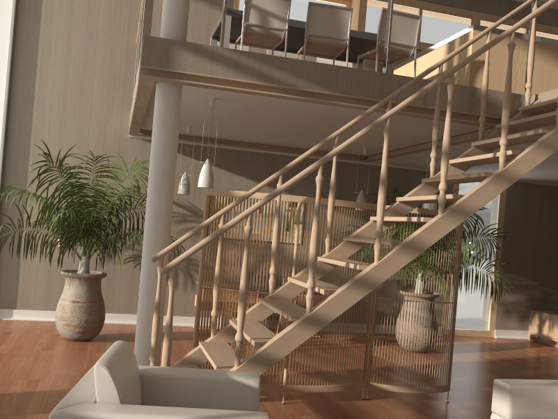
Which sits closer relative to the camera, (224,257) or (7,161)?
(224,257)

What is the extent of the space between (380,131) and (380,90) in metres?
1.51

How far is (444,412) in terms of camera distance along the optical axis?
4953 millimetres

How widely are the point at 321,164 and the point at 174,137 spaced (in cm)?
146

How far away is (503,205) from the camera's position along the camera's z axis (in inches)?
366

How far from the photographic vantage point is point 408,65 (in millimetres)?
7772

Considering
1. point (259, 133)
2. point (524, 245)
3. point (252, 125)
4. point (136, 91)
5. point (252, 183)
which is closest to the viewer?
point (136, 91)

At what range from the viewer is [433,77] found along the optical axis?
281 inches

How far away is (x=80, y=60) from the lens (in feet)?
25.4

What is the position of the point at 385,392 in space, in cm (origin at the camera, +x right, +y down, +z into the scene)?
(95, 163, 545)

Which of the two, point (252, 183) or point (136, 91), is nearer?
point (136, 91)

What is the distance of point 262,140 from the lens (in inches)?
311

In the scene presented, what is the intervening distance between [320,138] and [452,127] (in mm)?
1862

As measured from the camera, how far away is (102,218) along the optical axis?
6.61m

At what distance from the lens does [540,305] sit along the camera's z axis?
945cm

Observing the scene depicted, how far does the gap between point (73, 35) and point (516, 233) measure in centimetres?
685

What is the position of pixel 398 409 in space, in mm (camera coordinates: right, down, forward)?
(960, 1610, 4925)

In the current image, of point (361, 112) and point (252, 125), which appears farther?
point (252, 125)

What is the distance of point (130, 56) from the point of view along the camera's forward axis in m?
7.90

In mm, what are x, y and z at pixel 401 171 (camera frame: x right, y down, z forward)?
(1750, -543, 8860)

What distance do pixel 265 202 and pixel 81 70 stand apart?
501 cm

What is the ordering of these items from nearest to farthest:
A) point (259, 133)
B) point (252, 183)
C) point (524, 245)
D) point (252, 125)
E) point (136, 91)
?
point (136, 91), point (252, 125), point (259, 133), point (252, 183), point (524, 245)

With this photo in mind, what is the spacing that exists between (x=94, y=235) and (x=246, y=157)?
2499 millimetres
